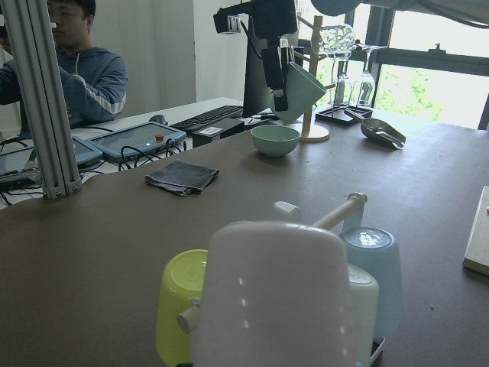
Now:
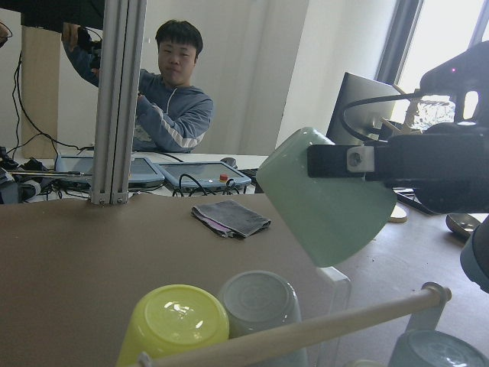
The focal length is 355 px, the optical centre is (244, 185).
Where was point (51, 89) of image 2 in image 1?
out of view
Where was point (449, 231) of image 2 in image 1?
[365, 137]
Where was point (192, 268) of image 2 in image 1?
[166, 231]
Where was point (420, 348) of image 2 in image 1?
[353, 242]
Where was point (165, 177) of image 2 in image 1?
[103, 152]
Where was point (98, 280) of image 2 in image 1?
[91, 265]
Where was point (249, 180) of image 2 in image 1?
[184, 133]
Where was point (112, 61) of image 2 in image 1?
[27, 58]
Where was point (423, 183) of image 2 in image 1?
moved
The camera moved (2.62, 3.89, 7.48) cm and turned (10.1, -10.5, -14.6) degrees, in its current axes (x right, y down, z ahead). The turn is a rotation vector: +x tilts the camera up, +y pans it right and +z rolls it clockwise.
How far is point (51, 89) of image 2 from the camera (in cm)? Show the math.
Same point in image 1: out of view, so can't triangulate
Estimated depth ≈ 109.1 cm
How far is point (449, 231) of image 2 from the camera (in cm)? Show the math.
Same point in image 1: (365, 137)
Lens distortion: small
With the camera's turn undone = (365, 137) rotated by (-10.1, 10.5, 14.6) degrees = (444, 241)
Shift in y = 241 − 231 = 10 px
Pixels from centre = 241 − 185 = 56 px
Depth = (focal length × move down − pixels from centre × move ahead) / shift = (355 × 3.89 − 56 × 7.48) / 10 = (1380.95 − 418.88) / 10 = 962.07 / 10 = 96.2 cm
